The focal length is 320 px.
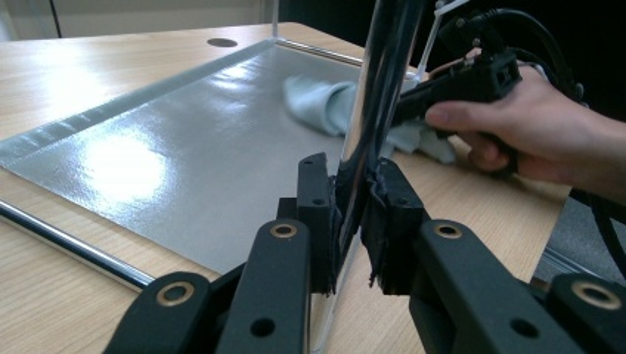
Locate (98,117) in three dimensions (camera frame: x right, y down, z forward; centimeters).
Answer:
(-20.1, -5.6, 29.8)

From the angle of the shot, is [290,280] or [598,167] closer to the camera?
[290,280]

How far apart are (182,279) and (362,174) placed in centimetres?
5.3

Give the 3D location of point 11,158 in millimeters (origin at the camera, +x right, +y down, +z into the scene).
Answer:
(-224, -14, 237)

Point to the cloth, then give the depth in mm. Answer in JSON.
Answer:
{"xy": [318, 103], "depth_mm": 330}

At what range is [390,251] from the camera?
8.1 cm

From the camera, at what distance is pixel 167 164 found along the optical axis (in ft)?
0.850

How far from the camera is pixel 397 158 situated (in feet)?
1.044

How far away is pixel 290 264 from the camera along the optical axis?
2.49 inches

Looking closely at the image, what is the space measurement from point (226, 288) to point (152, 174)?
0.207m

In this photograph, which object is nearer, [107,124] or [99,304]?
[99,304]

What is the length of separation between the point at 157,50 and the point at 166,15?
1.306m

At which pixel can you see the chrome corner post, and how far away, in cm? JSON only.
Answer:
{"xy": [377, 89], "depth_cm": 8.1}

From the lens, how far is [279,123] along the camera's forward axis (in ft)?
1.121

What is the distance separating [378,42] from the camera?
0.250 feet

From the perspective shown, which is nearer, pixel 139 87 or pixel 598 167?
pixel 598 167

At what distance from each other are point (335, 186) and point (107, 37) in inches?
21.19

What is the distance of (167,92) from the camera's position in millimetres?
360

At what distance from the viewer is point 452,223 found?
76 millimetres
